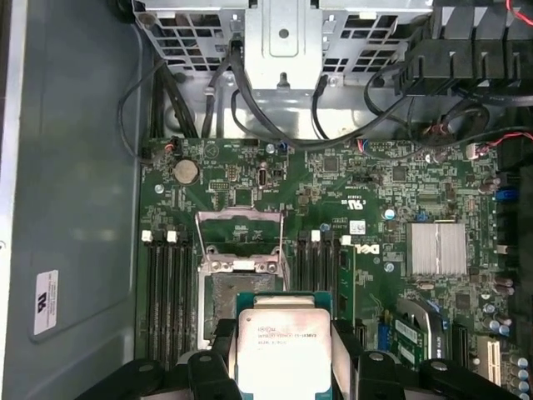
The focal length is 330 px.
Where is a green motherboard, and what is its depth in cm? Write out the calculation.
Location: (356, 210)
Edges: (138, 253), (495, 253)
Size in the image = 495 - 138 = 357 px
Real size ≈ 29.9 cm
Depth = focal length * real size / size in the image = 330 * 29.9 / 357 = 27.6 cm
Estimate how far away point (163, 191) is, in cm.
28.2
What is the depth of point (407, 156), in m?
0.27
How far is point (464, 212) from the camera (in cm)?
27.6
